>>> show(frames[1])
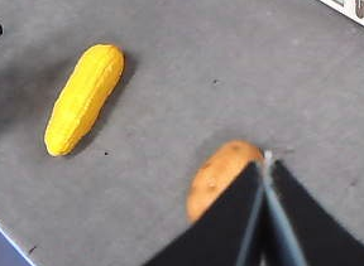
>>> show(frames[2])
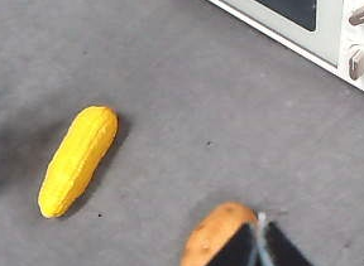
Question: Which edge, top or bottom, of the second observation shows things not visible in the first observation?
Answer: Top

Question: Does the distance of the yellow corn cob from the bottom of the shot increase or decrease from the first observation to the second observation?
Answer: Decrease

